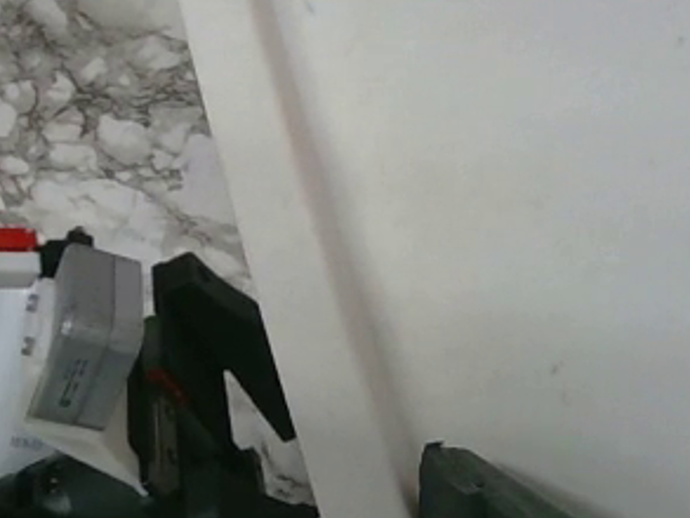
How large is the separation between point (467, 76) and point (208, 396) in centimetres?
19.7

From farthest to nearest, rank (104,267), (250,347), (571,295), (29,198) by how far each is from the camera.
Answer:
1. (29,198)
2. (250,347)
3. (104,267)
4. (571,295)

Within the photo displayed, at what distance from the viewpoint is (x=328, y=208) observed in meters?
0.172

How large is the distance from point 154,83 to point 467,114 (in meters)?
0.354

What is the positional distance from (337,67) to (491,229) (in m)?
0.043

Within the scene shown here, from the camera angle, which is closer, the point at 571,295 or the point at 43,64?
the point at 571,295

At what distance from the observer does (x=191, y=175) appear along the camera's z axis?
47.4cm

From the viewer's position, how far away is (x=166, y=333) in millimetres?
322

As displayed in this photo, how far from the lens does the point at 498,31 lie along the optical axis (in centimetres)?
17.2

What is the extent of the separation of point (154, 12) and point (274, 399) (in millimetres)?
240

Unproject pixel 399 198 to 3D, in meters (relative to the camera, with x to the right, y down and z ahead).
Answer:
(0.009, -0.010, 0.170)

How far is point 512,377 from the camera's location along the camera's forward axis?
15.8 centimetres

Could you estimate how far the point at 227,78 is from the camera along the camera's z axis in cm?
17.8

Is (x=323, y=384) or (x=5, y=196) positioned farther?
(x=5, y=196)

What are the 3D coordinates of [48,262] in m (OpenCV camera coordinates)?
(-0.090, 0.001, 0.272)

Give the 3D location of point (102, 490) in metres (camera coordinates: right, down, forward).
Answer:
(-0.084, 0.080, 0.307)

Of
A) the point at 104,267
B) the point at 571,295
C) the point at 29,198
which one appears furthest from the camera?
the point at 29,198

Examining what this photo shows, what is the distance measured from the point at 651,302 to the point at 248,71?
82 millimetres

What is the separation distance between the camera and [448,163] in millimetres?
169

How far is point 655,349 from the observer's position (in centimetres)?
15.3

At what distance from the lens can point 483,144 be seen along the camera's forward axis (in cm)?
16.8

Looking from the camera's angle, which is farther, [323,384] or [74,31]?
[74,31]

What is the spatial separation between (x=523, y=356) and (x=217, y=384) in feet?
0.685
